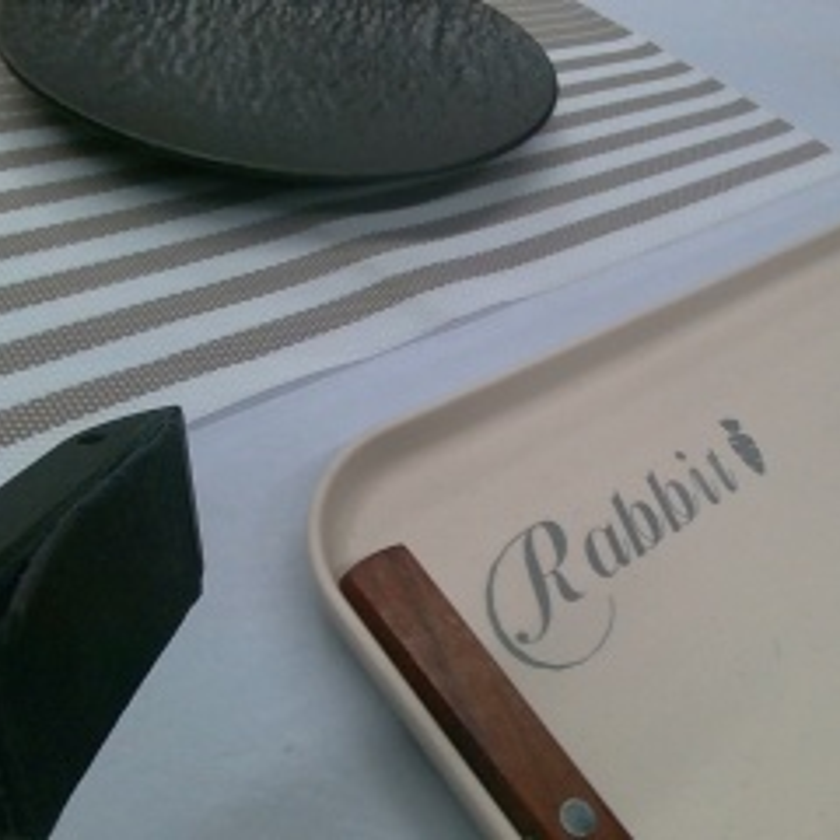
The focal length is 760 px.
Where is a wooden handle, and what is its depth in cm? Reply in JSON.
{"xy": [547, 799], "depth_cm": 12.8}
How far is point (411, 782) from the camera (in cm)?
13.9
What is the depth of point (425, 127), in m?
0.286
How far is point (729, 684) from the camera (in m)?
0.163
